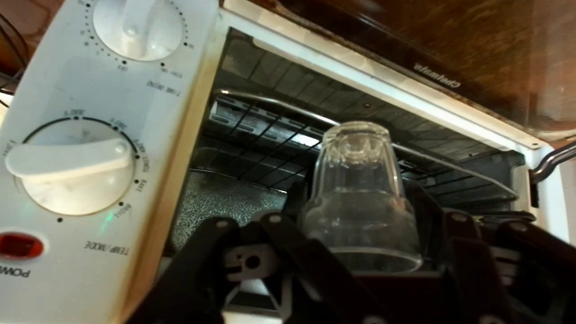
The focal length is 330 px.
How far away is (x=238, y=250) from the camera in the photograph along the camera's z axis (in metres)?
0.108

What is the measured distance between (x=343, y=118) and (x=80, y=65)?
20.1 centimetres

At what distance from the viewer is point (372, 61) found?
0.210m

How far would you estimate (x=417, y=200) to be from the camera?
0.474 feet

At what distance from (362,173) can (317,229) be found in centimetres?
3.5

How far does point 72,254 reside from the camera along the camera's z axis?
0.128 m

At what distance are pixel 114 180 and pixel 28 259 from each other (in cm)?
4.0

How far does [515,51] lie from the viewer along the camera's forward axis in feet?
0.701

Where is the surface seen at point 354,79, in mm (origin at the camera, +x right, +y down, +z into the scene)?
(42, -55, 218)

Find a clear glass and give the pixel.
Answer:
(362,198)

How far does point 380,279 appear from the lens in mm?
93

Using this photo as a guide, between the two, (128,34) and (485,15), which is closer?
(128,34)

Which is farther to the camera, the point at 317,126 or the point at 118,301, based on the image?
the point at 317,126

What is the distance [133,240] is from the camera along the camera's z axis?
0.138 metres

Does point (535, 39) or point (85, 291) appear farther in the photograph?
point (535, 39)

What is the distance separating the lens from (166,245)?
158 mm

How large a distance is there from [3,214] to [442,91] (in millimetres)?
246

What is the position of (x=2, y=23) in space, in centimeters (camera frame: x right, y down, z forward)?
(-24.5, -11.9, 28.1)
